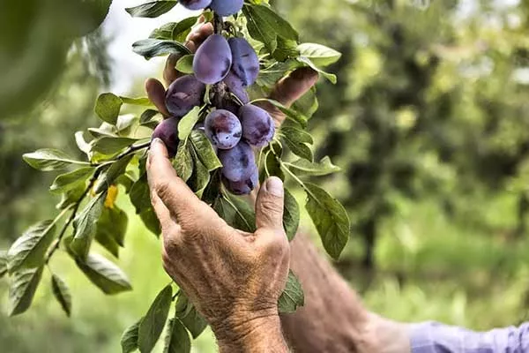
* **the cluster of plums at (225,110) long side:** 161 mm
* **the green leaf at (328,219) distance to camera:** 1175 mm
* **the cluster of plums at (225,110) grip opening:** 92 mm
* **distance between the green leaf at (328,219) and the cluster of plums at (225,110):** 189 mm
